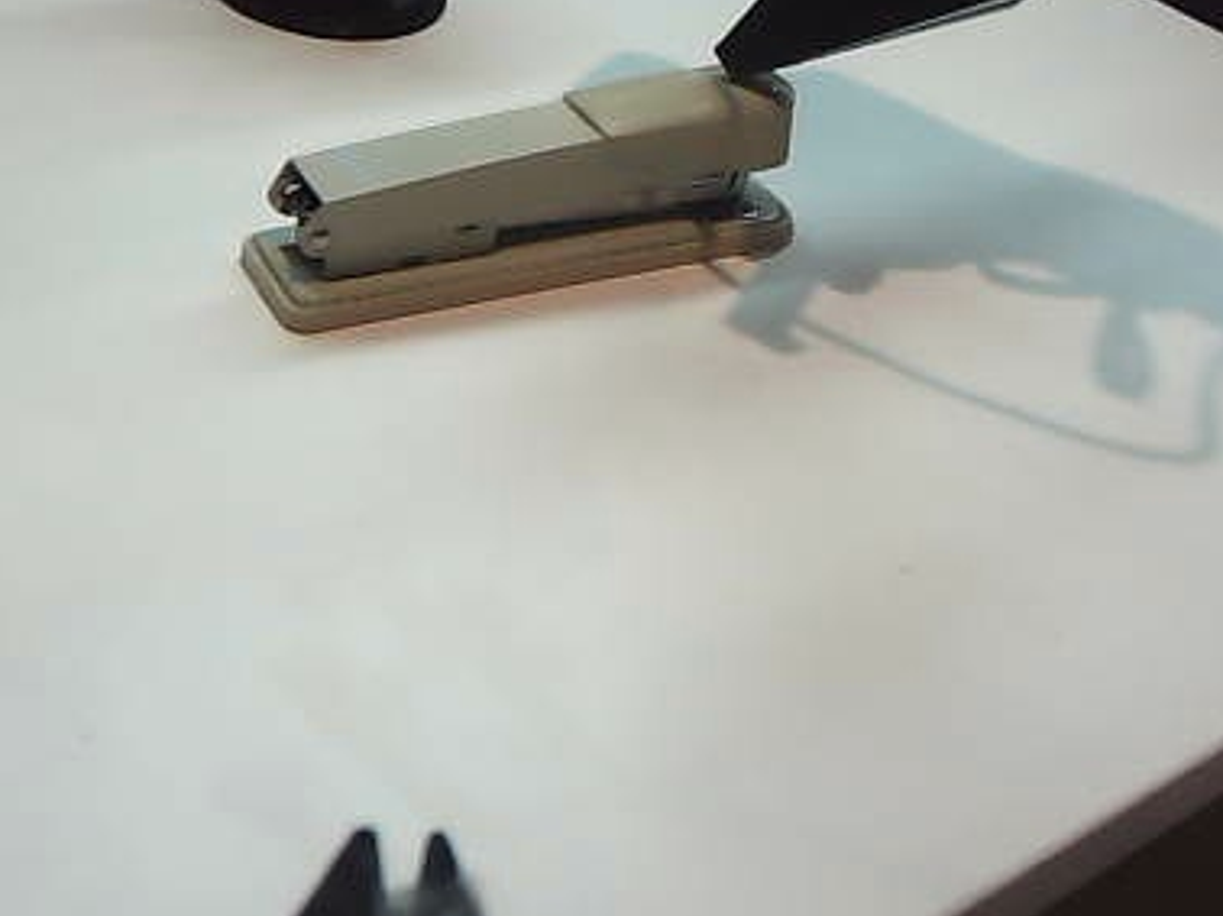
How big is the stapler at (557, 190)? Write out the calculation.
Physical size ≈ 15.3 cm
Endpoints: (246, 243), (786, 152)
Apparent size = √((786 − 246)² + (243 − 152)²) = 548 px
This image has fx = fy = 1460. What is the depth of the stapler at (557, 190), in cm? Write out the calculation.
Distance from the camera = focal length × physical size / apparent size = 1460 × 15.3 / 548 = 40.8 cm
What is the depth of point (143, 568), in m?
0.29
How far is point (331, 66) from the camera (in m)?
0.47
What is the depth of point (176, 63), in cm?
45.9
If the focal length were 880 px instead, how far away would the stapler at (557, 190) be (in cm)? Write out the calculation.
Distance from the camera = focal length × physical size / apparent size = 880 × 15.3 / 548 = 24.6 cm
